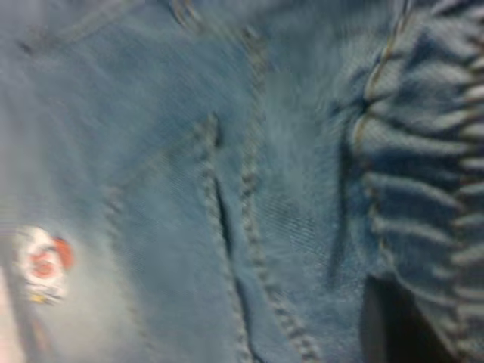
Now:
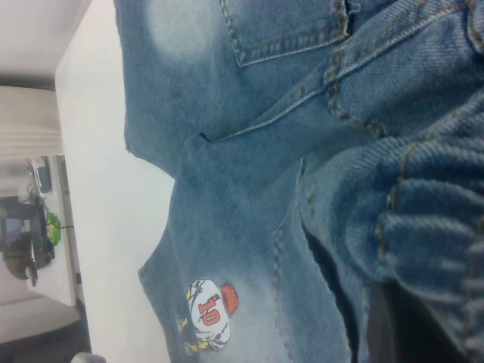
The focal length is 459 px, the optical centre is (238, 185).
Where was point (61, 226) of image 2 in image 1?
out of view
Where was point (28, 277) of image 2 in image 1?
out of view
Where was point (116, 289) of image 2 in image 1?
out of view
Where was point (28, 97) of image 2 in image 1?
out of view
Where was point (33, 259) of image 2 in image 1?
out of view
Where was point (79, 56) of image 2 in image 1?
out of view
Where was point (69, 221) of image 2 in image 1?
out of view
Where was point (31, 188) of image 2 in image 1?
out of view
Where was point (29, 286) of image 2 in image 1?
out of view
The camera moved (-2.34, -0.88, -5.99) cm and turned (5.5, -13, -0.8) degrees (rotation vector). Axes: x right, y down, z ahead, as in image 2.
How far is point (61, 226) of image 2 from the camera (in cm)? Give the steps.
In image 1: out of view, so can't triangulate
Depth ≈ 176.6 cm
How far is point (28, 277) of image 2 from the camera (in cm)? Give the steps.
In image 1: out of view, so can't triangulate
Depth ≈ 278.0 cm
